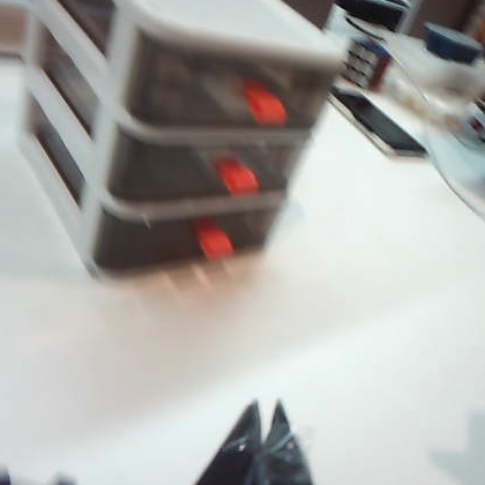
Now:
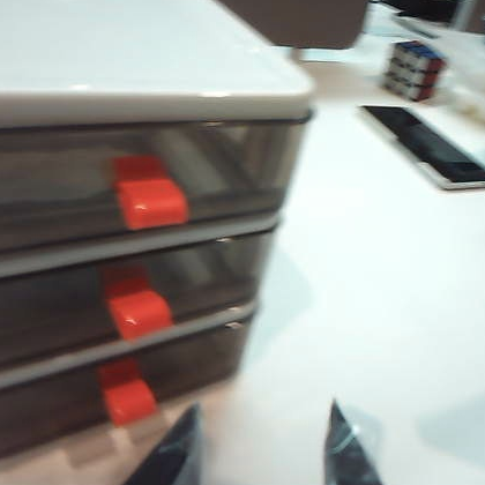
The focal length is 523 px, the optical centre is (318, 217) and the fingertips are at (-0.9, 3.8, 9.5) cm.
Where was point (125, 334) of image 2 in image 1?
[230, 191]
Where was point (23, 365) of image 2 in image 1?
[168, 202]
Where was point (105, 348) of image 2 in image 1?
[211, 203]
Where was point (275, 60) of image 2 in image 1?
[317, 35]
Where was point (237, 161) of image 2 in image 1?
[285, 100]
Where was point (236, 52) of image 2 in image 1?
[293, 27]
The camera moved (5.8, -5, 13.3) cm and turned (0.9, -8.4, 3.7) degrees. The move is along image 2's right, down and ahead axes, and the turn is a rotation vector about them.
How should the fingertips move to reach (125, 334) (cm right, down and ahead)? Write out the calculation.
Same point in image 1: (230, 191)
Lens distortion: small
With the camera's turn undone = (230, 191) rotated by (-0.9, 8.4, -3.7) degrees = (306, 203)
Shift in x = 306 - 125 = 181 px
Pixels from centre = 306 - 318 = -12 px
Depth = (focal length * move right - pixels from centre * move ahead) / shift = (523 * 5.8 - (-12) * 13.3) / 181 = (3033.4 - (-159.6)) / 181 = 3193 / 181 = 17.6 cm
Right of the camera = (x - centre x) * depth / focal length = (125 - 318) * 17.6 / 523 = -6.5 cm
Down from the camera = (y - centre y) * depth / focal length = (334 - 217) * 17.6 / 523 = 3.9 cm
From the fingertips = (right, down, depth) - fingertips = (-6.5, 3.9, 17.6) - (-0.9, 3.8, 9.5) = (-5.6, 0.1, 8.1) cm
Between the fingers? no
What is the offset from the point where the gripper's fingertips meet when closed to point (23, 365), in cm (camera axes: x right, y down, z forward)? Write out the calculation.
Same point in image 1: (168, 202)
Lens distortion: small
With the camera's turn undone = (168, 202) rotated by (-0.9, 8.4, -3.7) degrees = (248, 218)
Shift in x = 248 - 23 = 225 px
Pixels from centre = 248 - 318 = -70 px
Depth = (focal length * move right - pixels from centre * move ahead) / shift = (523 * 5.8 - (-70) * 13.3) / 225 = (3033.4 - (-931)) / 225 = 3964.4 / 225 = 17.6 cm
Right of the camera: about -9.8 cm
Down from the camera: about 4.9 cm
From the fingertips = (right, down, depth) - fingertips = (-9.8, 4.9, 17.6) - (-0.9, 3.8, 9.5) = (-8.9, 1.1, 8.1) cm
Between the fingers? no
